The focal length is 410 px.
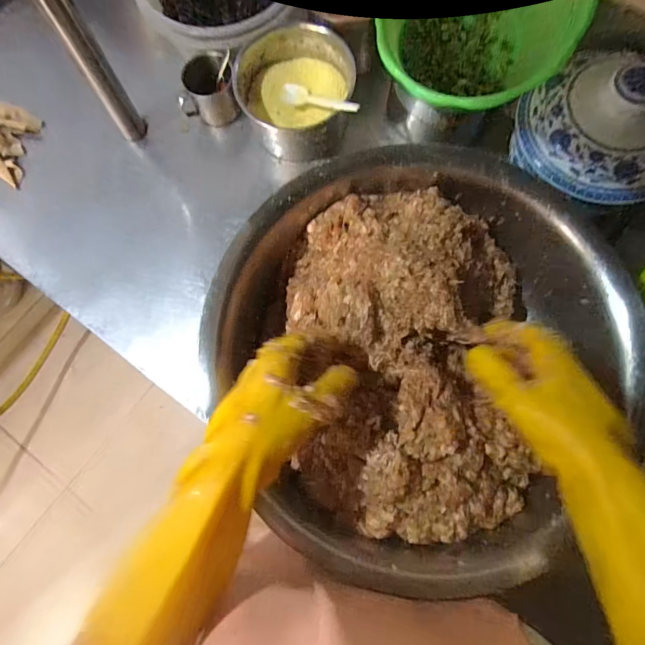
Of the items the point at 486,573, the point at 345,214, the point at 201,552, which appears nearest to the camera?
the point at 201,552

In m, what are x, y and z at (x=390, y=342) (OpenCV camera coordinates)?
(0.066, 0.019, 0.394)

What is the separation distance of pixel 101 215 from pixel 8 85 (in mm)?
266

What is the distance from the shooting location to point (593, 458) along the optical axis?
0.270 metres

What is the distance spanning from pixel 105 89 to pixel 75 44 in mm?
64

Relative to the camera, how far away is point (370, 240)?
1.380 ft

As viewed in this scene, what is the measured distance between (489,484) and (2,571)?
1806 millimetres

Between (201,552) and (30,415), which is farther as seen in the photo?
(30,415)

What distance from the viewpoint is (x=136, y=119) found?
1.923 ft

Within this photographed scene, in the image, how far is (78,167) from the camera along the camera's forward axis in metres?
0.619

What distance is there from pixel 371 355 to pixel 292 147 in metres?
0.339

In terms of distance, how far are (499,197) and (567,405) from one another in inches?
9.68

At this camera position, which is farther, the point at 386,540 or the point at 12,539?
the point at 12,539

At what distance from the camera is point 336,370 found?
335 millimetres

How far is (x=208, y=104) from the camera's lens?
578mm

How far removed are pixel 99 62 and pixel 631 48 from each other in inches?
23.34

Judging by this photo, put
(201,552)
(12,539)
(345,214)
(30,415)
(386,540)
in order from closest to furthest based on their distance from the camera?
(201,552)
(386,540)
(345,214)
(30,415)
(12,539)

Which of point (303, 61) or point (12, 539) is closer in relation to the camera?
point (303, 61)

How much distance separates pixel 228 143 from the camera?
0.632m

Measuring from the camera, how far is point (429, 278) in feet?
1.245

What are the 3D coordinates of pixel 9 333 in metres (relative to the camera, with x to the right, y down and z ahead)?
(-0.956, 0.033, 1.235)

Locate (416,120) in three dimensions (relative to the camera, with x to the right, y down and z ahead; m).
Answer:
(0.133, -0.286, 0.576)

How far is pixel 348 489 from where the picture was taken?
37.2 cm
